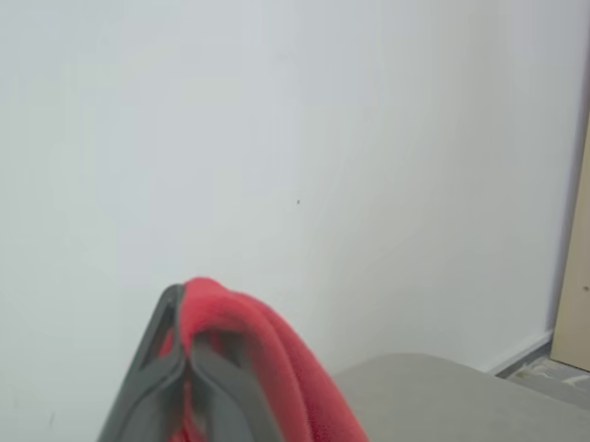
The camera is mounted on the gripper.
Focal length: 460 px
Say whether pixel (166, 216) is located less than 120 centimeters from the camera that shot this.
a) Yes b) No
a
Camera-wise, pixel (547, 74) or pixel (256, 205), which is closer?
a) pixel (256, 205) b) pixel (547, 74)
a
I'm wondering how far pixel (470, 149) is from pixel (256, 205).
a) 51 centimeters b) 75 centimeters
a
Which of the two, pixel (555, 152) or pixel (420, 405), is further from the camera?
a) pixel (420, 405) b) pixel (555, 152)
b
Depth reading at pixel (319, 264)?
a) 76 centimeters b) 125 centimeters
a
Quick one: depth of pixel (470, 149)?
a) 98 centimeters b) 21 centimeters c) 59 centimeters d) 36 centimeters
a
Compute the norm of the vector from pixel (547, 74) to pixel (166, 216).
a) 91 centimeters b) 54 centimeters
a
